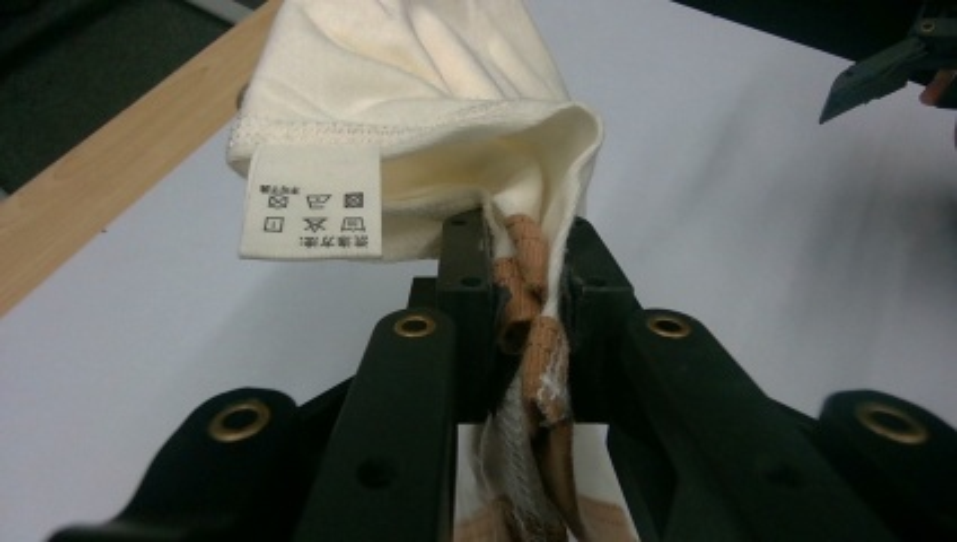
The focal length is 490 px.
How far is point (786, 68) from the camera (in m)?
0.36
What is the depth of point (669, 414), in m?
0.06
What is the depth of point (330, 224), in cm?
9.1
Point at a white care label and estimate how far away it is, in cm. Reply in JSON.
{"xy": [314, 186], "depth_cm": 9.3}
